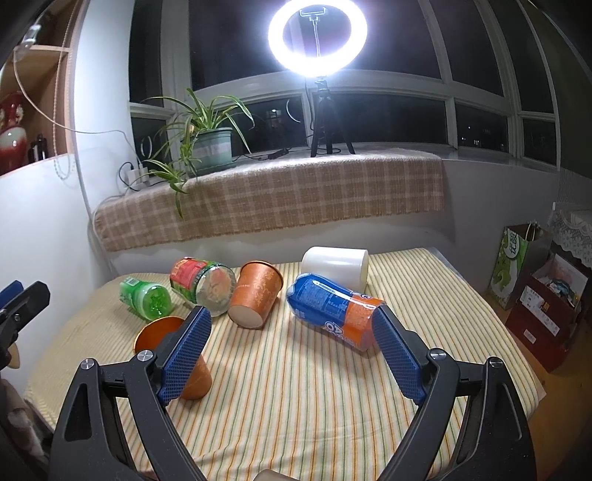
<question>Considering only width, is the orange paper cup @ <259, 284> narrow enough to pass between fingers opened to 0.02 metres? Return a boolean.</question>
<answer>False</answer>
<question>Down or up in the picture: which way must the white cup @ <342, 266> go to end up at the striped cloth @ <295, 403>?</question>
<answer>Down</answer>
<question>For moving the orange paper cup @ <259, 284> to the striped cloth @ <295, 403>, state the direction in the image: up or down.</question>
<answer>Down</answer>
<question>From where the camera sits, is the white cup @ <342, 266> closer or farther than the striped cloth @ <295, 403>?</question>
<answer>Farther</answer>
<question>If the striped cloth @ <295, 403> is the reference, is the orange paper cup @ <259, 284> closer to the camera or farther away?</question>
<answer>Farther</answer>
